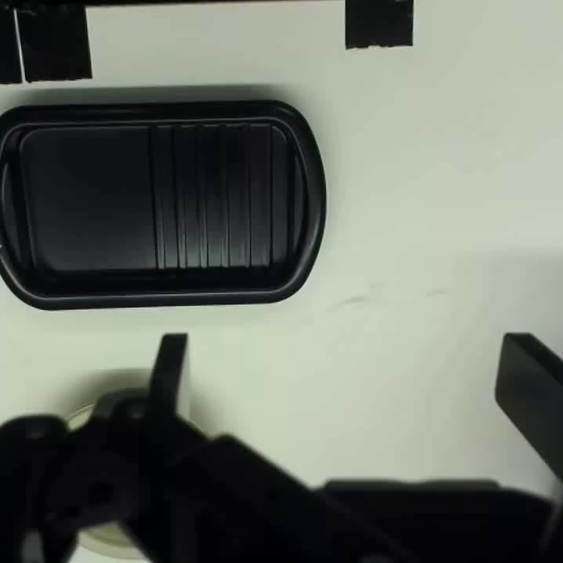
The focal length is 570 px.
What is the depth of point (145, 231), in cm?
45.0
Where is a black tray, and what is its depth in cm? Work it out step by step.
Location: (154, 202)
Opposite edges: (150, 104), (154, 305)
Size in the image = √((154 − 150)² + (305 − 104)²) = 201 px
True size ≈ 15.0 cm
Distance = focal length × true size ÷ size in the image = 570 × 15.0 ÷ 201 = 42.5 cm
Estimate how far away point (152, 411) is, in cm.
11.6
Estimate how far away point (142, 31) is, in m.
0.411
